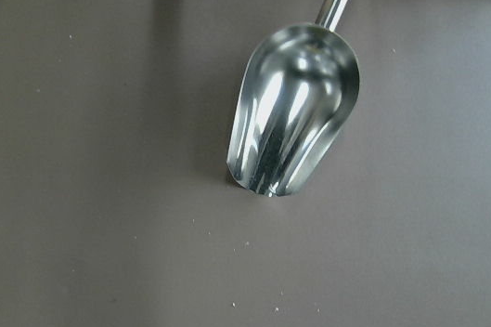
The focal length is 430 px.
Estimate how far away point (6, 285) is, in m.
0.38
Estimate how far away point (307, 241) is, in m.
0.39
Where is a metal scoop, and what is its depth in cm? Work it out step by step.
Position in the image: (292, 126)
Edge pixels: (248, 62), (358, 87)
Apparent span = √((358 - 248)² + (87 - 62)²) = 113 px
Actual span ≈ 9.5 cm
Distance = focal length × actual span / apparent span = 430 × 9.5 / 113 = 36.2 cm
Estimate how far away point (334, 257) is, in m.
0.39
